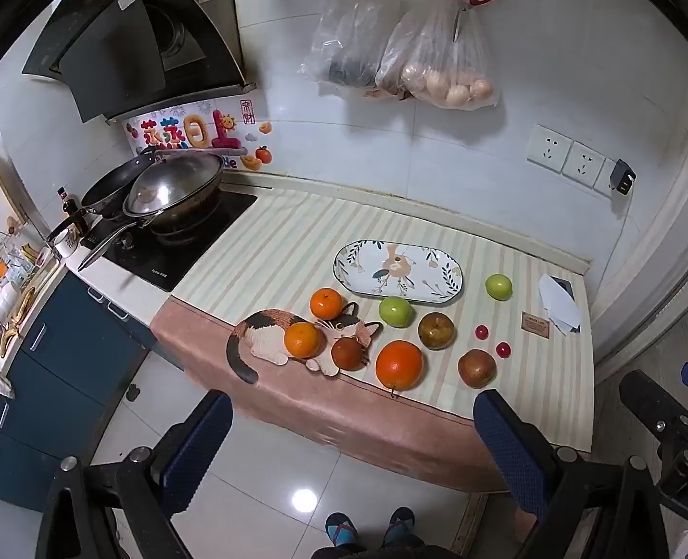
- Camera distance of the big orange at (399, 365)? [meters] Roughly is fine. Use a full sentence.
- From where the picture was taken, the big orange at (399, 365) is about 0.44 m away.
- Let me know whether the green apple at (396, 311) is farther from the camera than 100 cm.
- nope
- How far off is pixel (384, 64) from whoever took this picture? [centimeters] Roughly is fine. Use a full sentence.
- Pixel (384, 64) is at a depth of 41 cm.
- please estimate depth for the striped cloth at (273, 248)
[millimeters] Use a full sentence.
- From where the picture was taken, the striped cloth at (273, 248) is about 707 mm away.
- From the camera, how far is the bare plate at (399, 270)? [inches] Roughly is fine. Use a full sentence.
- The range from the camera to the bare plate at (399, 270) is 25 in.
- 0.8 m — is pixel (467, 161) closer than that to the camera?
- yep
